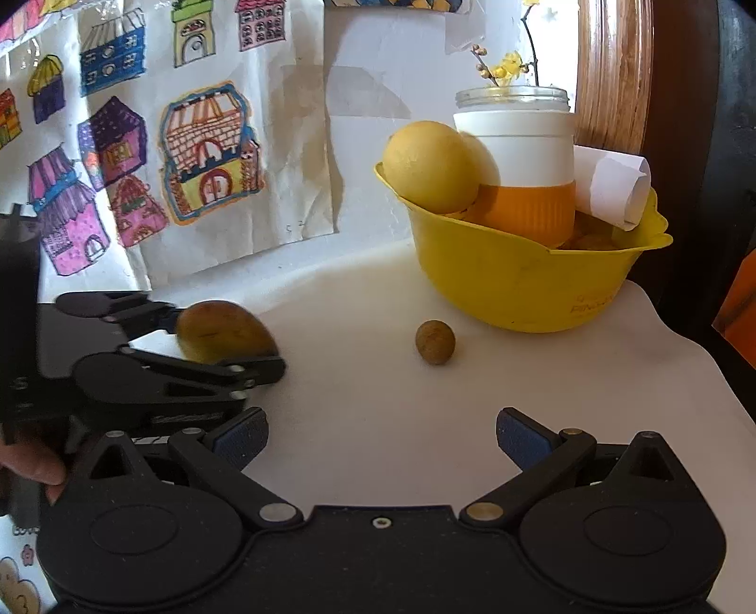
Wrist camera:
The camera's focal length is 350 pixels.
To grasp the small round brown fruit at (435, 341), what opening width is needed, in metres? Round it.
0.03 metres wide.
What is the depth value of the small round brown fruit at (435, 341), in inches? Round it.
Roughly 9 inches from the viewpoint.
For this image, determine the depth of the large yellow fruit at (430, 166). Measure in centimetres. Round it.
It's 18 centimetres away.
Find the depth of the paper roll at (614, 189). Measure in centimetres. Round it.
Estimated at 19 centimetres.
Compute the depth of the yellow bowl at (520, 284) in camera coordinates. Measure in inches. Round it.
Roughly 8 inches.
